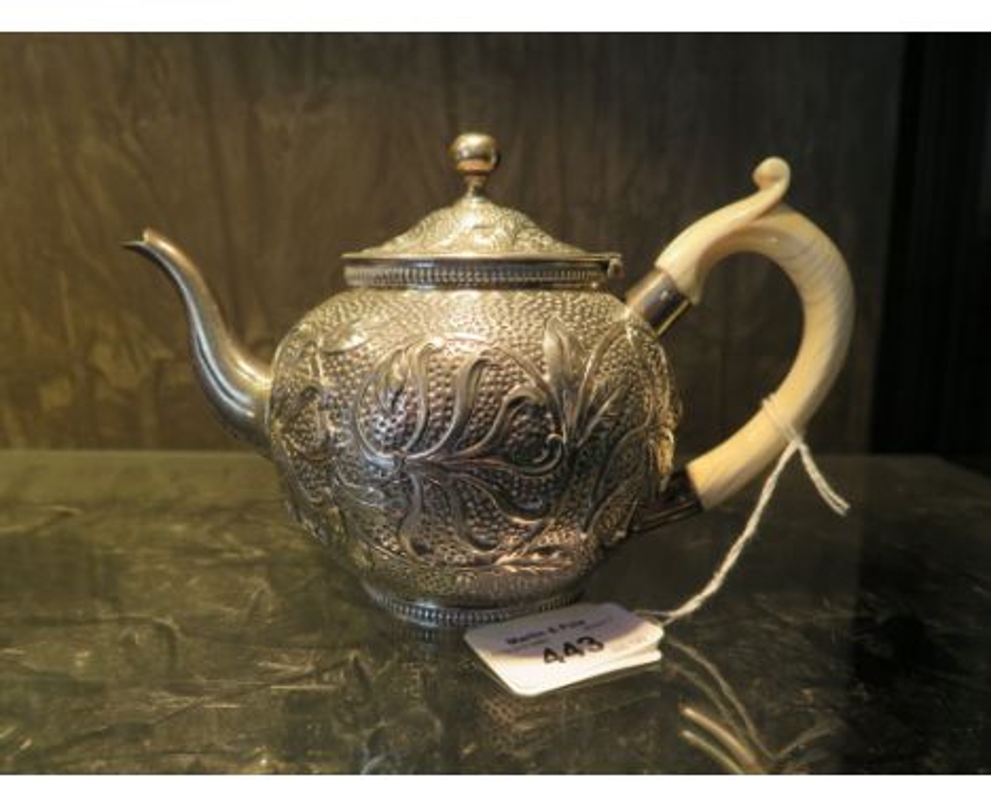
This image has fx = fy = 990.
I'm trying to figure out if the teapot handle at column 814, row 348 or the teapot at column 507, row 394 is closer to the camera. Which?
The teapot
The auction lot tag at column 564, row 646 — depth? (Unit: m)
About 0.280 m
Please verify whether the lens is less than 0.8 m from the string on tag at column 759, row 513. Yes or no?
Yes
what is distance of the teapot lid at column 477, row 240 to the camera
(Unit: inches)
About 10.6 in
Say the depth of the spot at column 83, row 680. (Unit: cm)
About 27.6 cm
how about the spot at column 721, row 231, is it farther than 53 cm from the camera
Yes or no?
No
